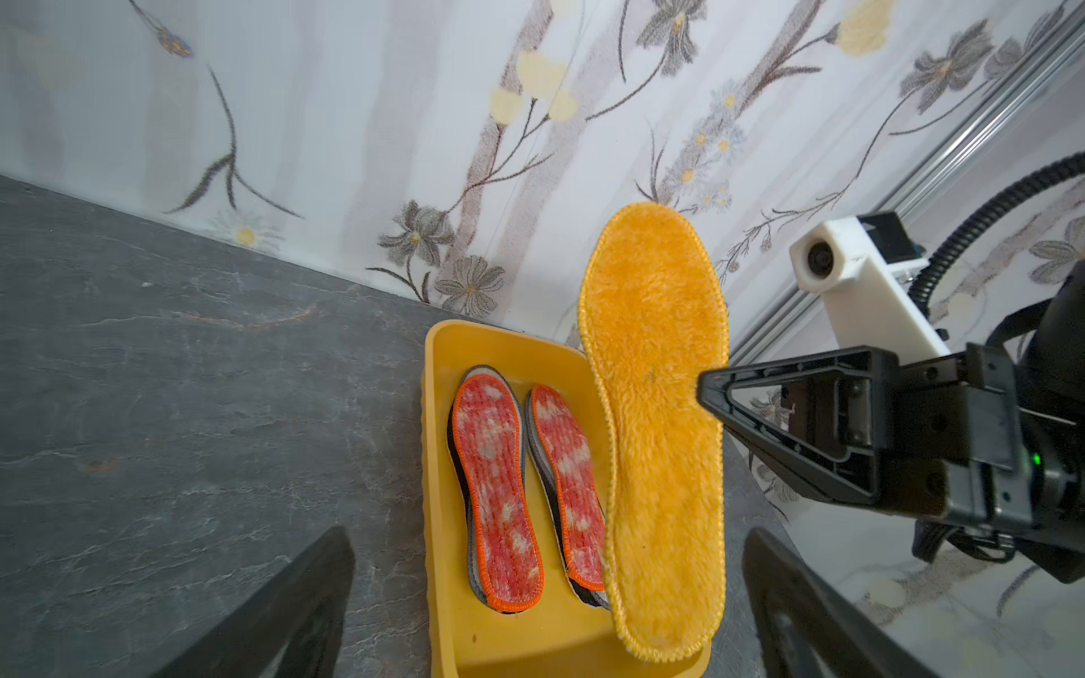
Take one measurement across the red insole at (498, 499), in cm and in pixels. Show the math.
Physical span ≈ 22.9 cm
Opposite edges: (477, 374), (518, 610)
Span in the image = √((518 − 477)² + (610 − 374)²) = 240 px
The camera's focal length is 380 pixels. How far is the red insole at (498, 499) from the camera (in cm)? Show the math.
Depth = focal length × physical span / span in the image = 380 × 22.9 / 240 = 36.3 cm
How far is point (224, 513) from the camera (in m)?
0.271
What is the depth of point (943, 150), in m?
0.615
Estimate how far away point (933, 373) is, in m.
0.161
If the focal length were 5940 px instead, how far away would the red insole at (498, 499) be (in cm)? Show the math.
Depth = focal length × physical span / span in the image = 5940 × 22.9 / 240 = 566.8 cm
